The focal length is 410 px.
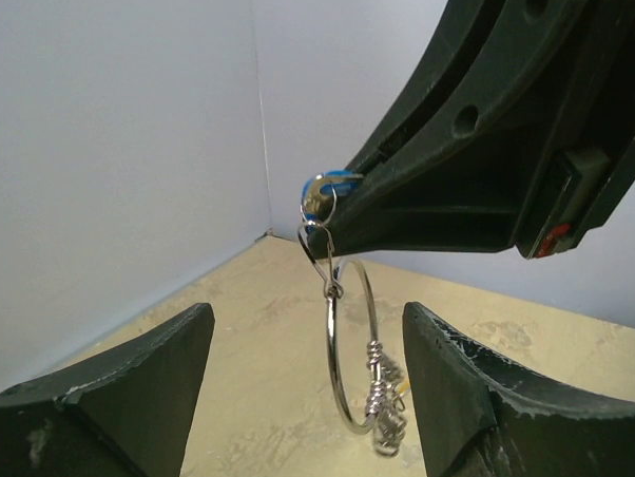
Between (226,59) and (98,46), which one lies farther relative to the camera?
(226,59)

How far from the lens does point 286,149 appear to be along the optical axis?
0.852m

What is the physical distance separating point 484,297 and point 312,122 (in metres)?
0.445

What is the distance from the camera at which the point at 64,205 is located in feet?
1.832

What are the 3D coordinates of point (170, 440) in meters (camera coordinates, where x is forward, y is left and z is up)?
(0.107, 0.039, -0.053)

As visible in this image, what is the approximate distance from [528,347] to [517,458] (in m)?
0.570

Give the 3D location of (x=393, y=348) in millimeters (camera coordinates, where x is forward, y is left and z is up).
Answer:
(561, -106, -152)

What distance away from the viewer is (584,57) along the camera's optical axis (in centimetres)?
9.6

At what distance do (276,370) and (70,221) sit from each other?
0.349m

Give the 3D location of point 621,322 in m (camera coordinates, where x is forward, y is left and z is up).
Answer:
(0.612, -0.470, -0.129)

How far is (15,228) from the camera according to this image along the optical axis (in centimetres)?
51.4

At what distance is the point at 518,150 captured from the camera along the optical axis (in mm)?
131

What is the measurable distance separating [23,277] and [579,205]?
2.022ft

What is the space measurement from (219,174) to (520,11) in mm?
730

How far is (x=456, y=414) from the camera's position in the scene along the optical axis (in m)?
0.087

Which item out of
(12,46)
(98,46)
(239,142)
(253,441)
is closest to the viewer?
(253,441)

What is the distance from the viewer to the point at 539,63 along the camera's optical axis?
0.313 ft

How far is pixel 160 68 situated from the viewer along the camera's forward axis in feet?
2.090

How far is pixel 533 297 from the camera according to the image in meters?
0.674

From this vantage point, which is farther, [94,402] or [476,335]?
[476,335]

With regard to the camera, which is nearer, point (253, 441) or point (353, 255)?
point (253, 441)

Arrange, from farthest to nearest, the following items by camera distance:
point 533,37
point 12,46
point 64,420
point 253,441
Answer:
point 12,46
point 253,441
point 533,37
point 64,420

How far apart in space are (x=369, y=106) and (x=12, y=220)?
550 millimetres
